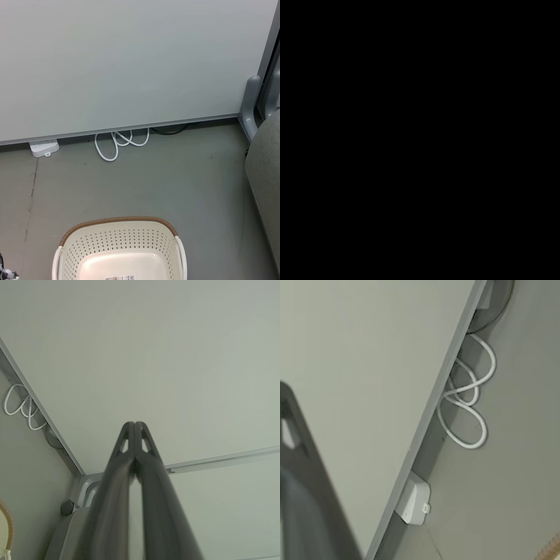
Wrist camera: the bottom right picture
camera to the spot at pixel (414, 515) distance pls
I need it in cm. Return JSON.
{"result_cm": 96}

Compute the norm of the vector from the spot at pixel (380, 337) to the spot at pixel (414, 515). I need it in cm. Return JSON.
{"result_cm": 42}

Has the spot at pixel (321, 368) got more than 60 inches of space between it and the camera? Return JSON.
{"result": false}

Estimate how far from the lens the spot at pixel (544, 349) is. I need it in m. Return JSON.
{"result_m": 0.71}

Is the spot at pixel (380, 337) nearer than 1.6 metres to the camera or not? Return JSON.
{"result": true}

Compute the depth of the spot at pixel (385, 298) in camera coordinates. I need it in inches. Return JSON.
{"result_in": 27}

